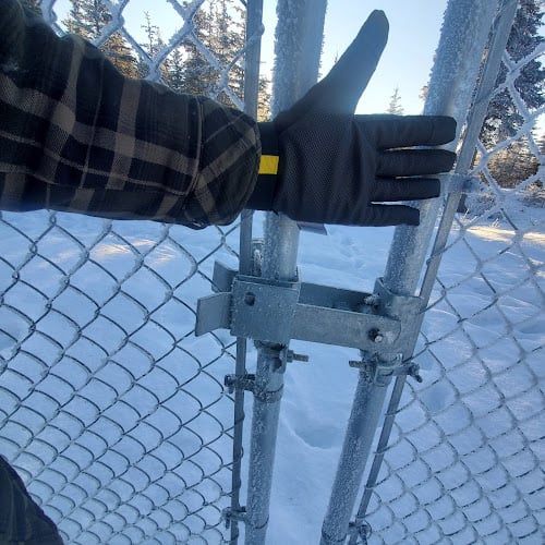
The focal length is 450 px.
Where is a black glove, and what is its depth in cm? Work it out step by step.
Position in the image: (351, 148)
Opposite edges: (262, 209), (440, 116)
Span in pixels = sqrt((440 - 262)^2 + (209 - 116)^2) = 201 px
True span: about 23.7 cm
Distance = focal length * true span / span in pixels = 450 * 23.7 / 201 = 53.1 cm
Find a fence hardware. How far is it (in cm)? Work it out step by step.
Position in the image: (304, 313)
Opposite edges: (197, 304), (409, 322)
Span in pixels = sqrt((409 - 197)^2 + (322 - 304)^2) = 213 px
True span: about 26.4 cm
Distance = focal length * true span / span in pixels = 450 * 26.4 / 213 = 55.8 cm
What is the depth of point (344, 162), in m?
0.532
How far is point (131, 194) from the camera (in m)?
0.524
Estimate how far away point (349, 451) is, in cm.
69.2
